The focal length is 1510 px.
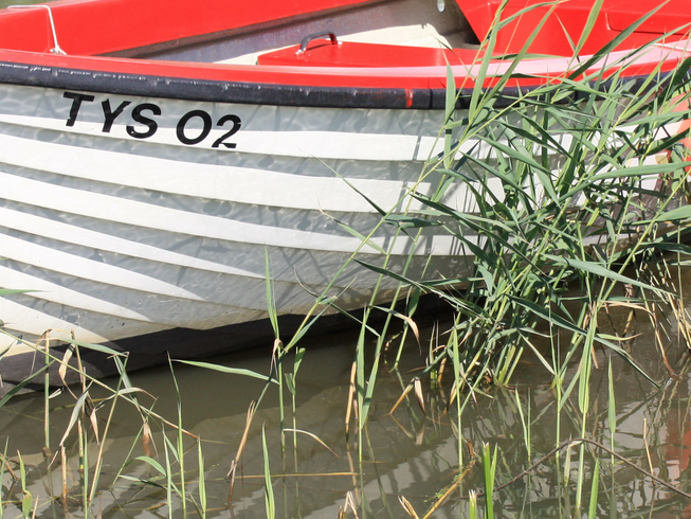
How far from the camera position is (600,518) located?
3.37 m

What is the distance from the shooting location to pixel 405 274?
4.07 m

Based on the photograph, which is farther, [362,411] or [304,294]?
[304,294]

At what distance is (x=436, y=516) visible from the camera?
345cm

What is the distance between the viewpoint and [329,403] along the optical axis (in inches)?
163

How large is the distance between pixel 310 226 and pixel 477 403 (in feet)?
2.17

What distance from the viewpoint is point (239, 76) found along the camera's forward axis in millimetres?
3820

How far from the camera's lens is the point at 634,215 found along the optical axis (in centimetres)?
398

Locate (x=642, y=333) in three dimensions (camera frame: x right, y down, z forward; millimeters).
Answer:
(893, 220, 4481)

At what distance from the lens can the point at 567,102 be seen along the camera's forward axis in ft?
12.9

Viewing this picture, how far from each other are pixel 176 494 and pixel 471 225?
981 mm

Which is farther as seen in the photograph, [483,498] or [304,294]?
[304,294]

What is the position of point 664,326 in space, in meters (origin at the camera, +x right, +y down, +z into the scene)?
(0.96, 0.20, 4.48)

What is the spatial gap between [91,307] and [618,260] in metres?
1.43

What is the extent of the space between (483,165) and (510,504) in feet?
2.91

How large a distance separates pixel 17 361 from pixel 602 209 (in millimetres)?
1608

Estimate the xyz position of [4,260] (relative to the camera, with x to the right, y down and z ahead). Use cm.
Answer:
(-88, 0, 398)

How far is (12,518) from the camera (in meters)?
3.53

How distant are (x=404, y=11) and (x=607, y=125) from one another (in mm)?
2270

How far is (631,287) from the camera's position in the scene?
14.5 ft
